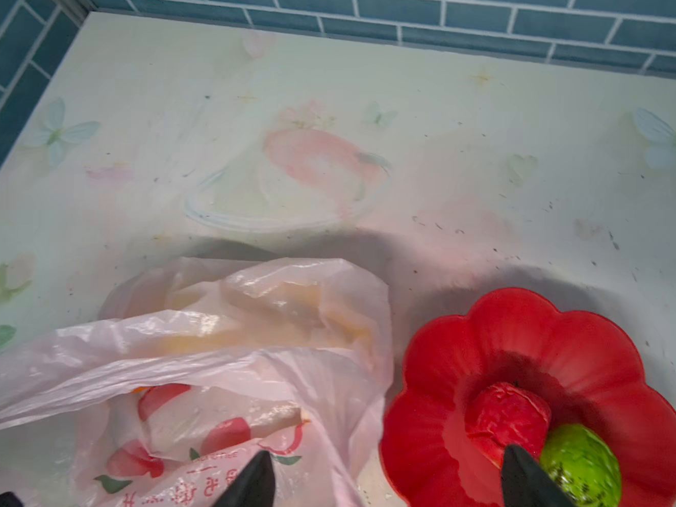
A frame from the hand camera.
Prompt: Looking at a transparency of this image from the side where it reads correctly, is the red dish at <565, 355> to the left or right?
Response: right

Prompt: Suppose a camera move to centre the red dish at <565, 355> is too small. Which side of centre will the red dish at <565, 355> still be on, left or right?
Response: right

